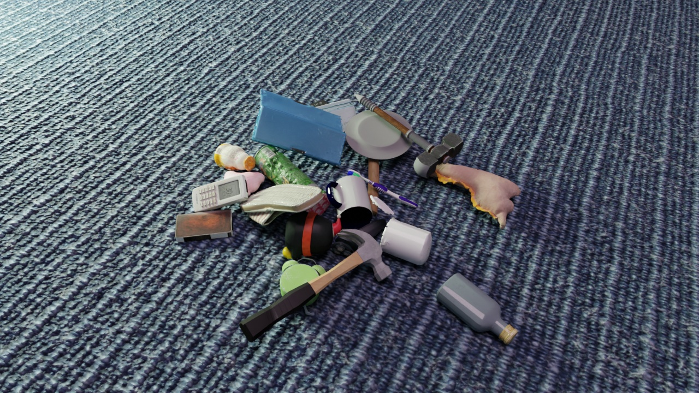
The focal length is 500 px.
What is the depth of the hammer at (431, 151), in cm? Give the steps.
Edge pixels: (355, 98), (463, 142)
Actual size across the line of sight ≈ 29.8 cm
Size in pixels = √((463 - 355)² + (142 - 98)²) = 117 px
Distance from the camera = focal length · actual size / size in pixels = 500 · 29.8 / 117 = 127.4 cm
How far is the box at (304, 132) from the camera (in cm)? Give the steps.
Edge pixels: (258, 115), (344, 141)
Actual size across the line of sight ≈ 22.7 cm
Size in pixels = √((344 - 258)² + (141 - 115)²) = 90 px
Distance from the camera = focal length · actual size / size in pixels = 500 · 22.7 / 90 = 126.1 cm
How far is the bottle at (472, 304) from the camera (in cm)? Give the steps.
Edge pixels: (444, 282), (512, 339)
Actual size across the line of sight ≈ 17.5 cm
Size in pixels = √((512 - 444)² + (339 - 282)²) = 89 px
Distance from the camera = focal length · actual size / size in pixels = 500 · 17.5 / 89 = 98.3 cm
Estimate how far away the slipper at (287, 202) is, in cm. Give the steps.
Edge pixels: (247, 213), (318, 187)
Actual size across the line of sight ≈ 16.5 cm
Size in pixels = √((318 - 247)² + (213 - 187)²) = 76 px
Distance from the camera = focal length · actual size / size in pixels = 500 · 16.5 / 76 = 108.6 cm
